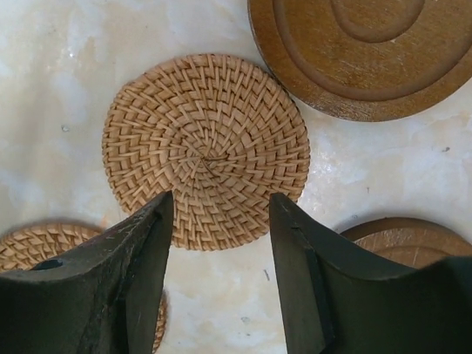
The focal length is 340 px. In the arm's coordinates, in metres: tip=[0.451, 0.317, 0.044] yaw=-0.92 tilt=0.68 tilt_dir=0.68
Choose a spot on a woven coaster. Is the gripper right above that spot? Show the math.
Woven coaster: pixel (205, 127)
Where the gripper would land: (222, 182)
Gap right in the image ~ -0.008 m
Gap up in the image ~ 0.026 m
Image right, in the arm's axes = (cos(yaw), sin(yaw)) = (cos(-0.92), sin(-0.92)) = (0.606, -0.796)
Image up, in the arm's axes = (-sin(yaw), cos(yaw)) = (0.796, 0.606)
Move = gap right * image right + gap up * image up = -0.008 * (0.606, -0.796) + 0.026 * (0.796, 0.606) = (0.016, 0.022) m
Target = tip + move = (0.451, 0.317) + (0.016, 0.022) = (0.467, 0.339) m
Distance to move = sqrt(0.016**2 + 0.022**2) = 0.027 m
Lined up (within 0.02 m)? 0.027 >= 0.02, so no
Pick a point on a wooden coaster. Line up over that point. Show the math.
Wooden coaster: pixel (372, 27)
Where the gripper would land: (222, 182)
Gap right in the image ~ 0.064 m
Gap up in the image ~ 0.071 m
Image right, in the arm's axes = (cos(yaw), sin(yaw)) = (cos(-0.92), sin(-0.92)) = (0.606, -0.796)
Image up, in the arm's axes = (-sin(yaw), cos(yaw)) = (0.796, 0.606)
Move = gap right * image right + gap up * image up = 0.064 * (0.606, -0.796) + 0.071 * (0.796, 0.606) = (0.095, -0.008) m
Target = tip + move = (0.451, 0.317) + (0.095, -0.008) = (0.546, 0.309) m
Distance to move = sqrt(0.095**2 + (-0.008)**2) = 0.095 m
Already lined up (within 0.02 m)? 0.095 >= 0.02, so no
